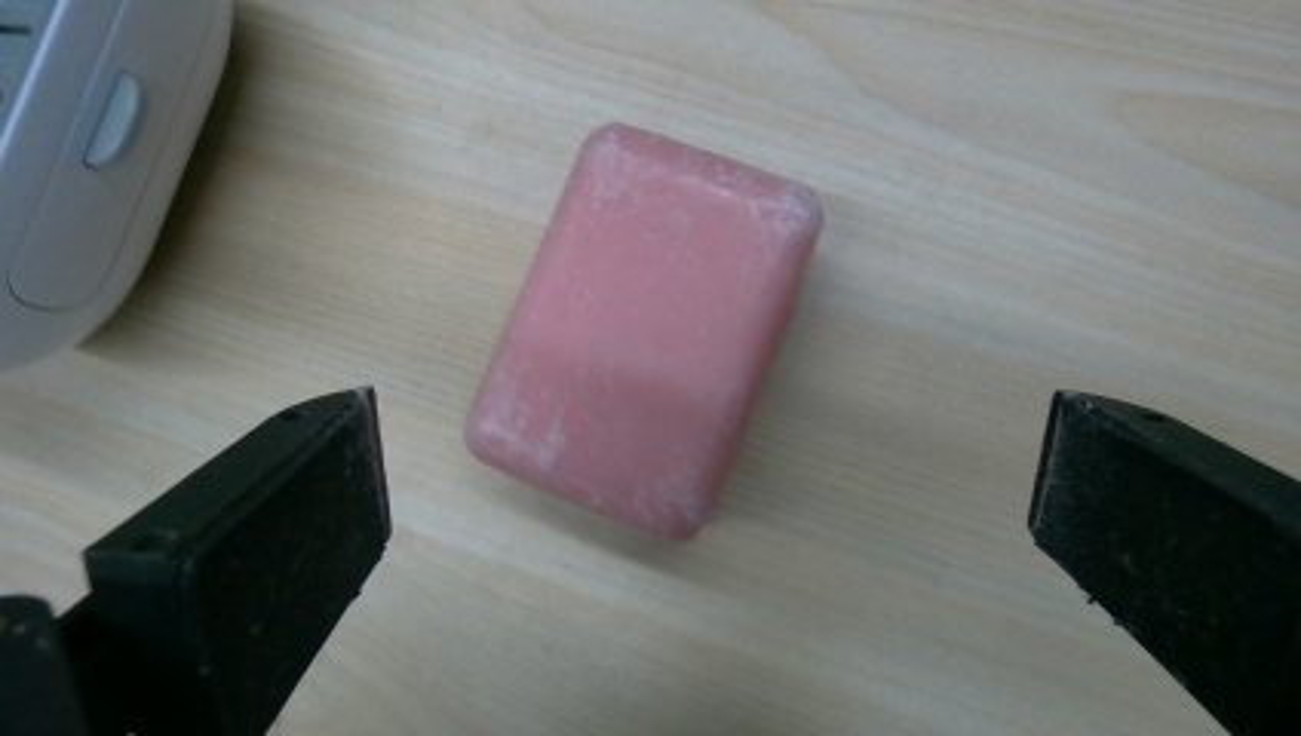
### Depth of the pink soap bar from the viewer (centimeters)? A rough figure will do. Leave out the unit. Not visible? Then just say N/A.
13

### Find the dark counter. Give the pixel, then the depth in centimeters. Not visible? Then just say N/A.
N/A

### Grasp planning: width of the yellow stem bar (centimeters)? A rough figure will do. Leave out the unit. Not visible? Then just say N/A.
N/A

